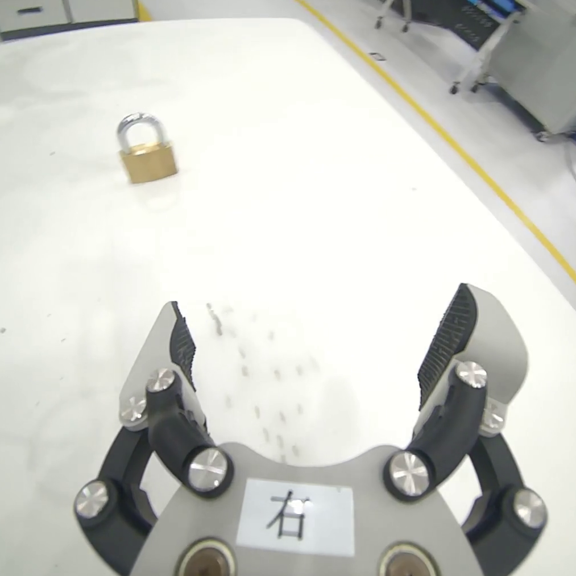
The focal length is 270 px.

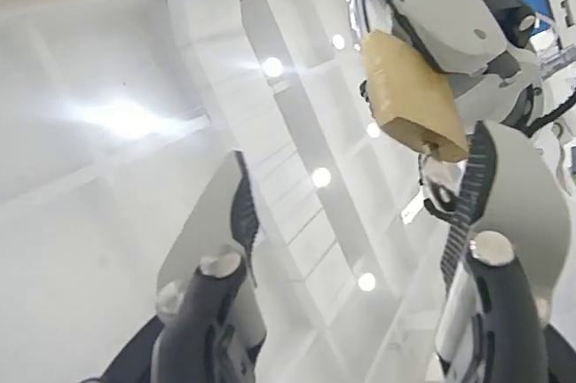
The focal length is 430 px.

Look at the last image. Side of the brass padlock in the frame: right.
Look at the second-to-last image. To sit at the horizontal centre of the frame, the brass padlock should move right.
